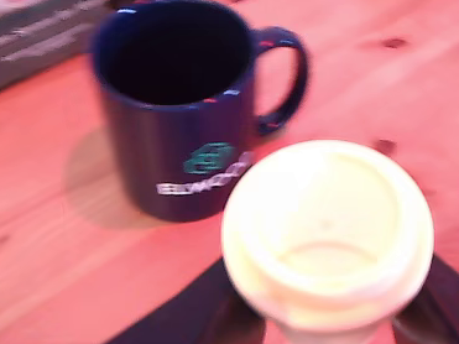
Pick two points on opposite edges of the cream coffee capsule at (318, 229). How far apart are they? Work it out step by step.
Real span: about 3.4 cm
Edge pixels: (255, 166), (399, 310)
Span in pixels = sqrt((399 - 255)^2 + (310 - 166)^2) = 204 px
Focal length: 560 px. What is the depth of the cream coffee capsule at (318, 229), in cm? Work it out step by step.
Depth = focal length * real span / span in pixels = 560 * 3.4 / 204 = 9.3 cm
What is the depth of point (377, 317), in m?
0.087
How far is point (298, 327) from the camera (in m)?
0.088
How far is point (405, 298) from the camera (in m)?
0.089
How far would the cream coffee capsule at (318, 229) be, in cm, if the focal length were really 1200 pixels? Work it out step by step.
Depth = focal length * real span / span in pixels = 1200 * 3.4 / 204 = 20.0 cm
